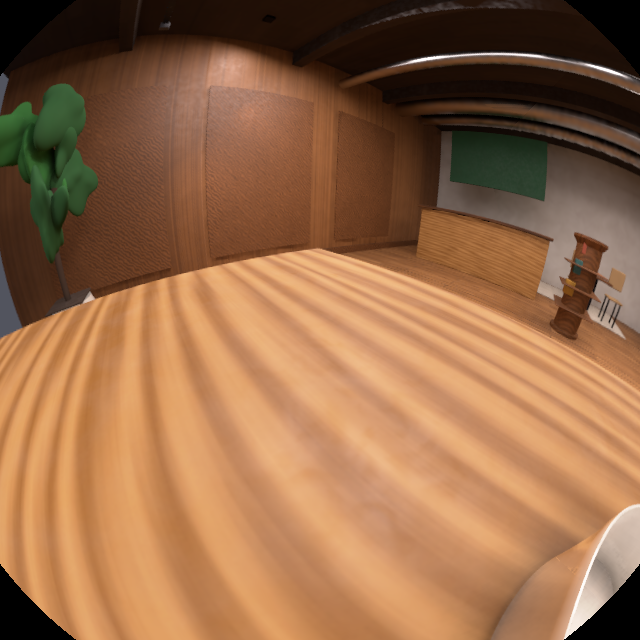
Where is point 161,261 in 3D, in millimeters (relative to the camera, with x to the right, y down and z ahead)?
(-1792, -662, 2284)

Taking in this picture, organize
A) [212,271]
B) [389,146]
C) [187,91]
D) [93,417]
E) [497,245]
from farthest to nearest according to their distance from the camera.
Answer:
[389,146] > [497,245] > [187,91] > [212,271] > [93,417]

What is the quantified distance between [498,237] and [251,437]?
411.8cm

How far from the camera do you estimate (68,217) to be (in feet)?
4.40

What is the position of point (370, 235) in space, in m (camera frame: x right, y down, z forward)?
(0.951, -1.590, 4.312)

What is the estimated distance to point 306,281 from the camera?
1.280ft

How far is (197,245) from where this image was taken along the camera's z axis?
2533 mm

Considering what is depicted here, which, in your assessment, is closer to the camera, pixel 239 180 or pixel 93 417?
pixel 93 417

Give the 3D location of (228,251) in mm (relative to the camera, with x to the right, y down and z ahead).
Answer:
(-1137, -851, 2787)

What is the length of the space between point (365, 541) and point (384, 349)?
0.17 metres

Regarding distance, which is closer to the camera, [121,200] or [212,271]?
[212,271]

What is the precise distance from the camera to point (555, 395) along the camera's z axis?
152 millimetres

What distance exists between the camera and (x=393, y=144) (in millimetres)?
3709

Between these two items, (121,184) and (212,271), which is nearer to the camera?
(212,271)

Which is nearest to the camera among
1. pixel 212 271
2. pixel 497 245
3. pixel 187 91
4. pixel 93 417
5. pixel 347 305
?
pixel 93 417

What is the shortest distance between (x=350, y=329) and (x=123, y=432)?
0.765ft

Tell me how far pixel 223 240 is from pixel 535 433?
3081 millimetres

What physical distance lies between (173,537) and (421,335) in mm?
276

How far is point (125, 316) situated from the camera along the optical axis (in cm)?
26.7

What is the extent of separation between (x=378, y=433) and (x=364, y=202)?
437.2 centimetres

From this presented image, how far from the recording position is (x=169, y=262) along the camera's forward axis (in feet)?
7.72

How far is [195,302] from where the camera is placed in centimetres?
31.0

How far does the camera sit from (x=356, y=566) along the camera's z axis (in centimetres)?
6.9
